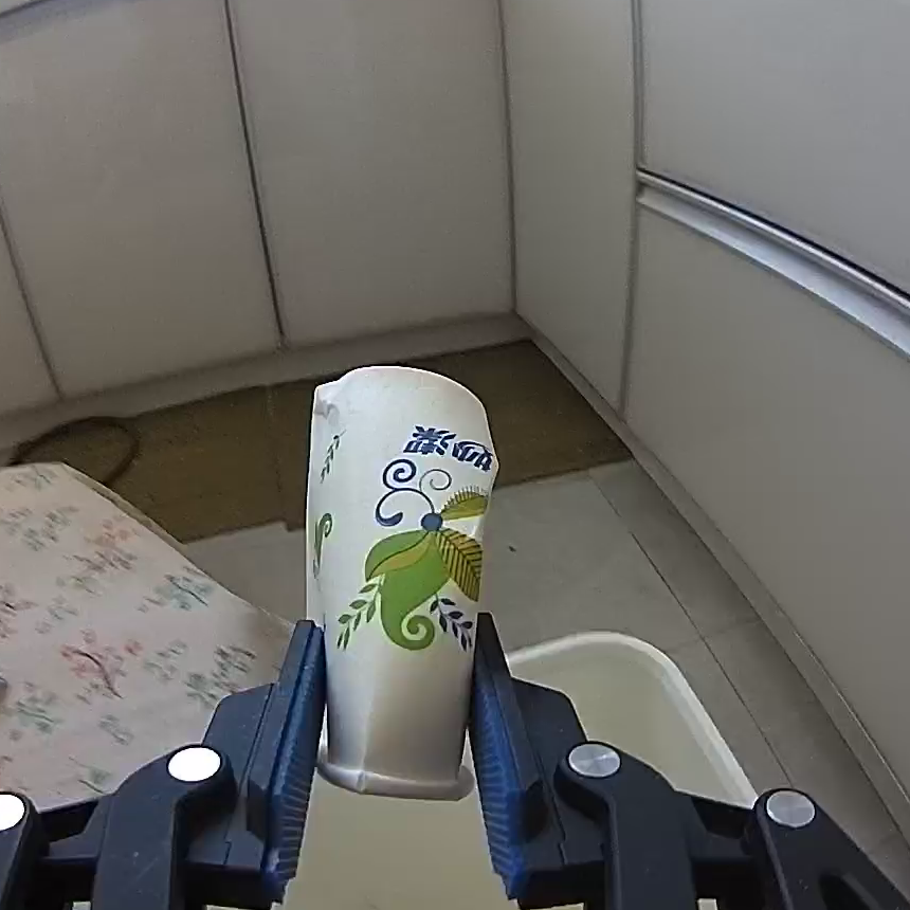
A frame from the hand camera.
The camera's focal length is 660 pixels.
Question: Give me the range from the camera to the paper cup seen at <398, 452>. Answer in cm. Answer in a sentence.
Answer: Relative to the camera, the paper cup seen at <398, 452> sits at a depth of 11.5 cm.

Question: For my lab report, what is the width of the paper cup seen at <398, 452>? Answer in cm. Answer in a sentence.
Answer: The width of the paper cup seen at <398, 452> is 3.0 cm.

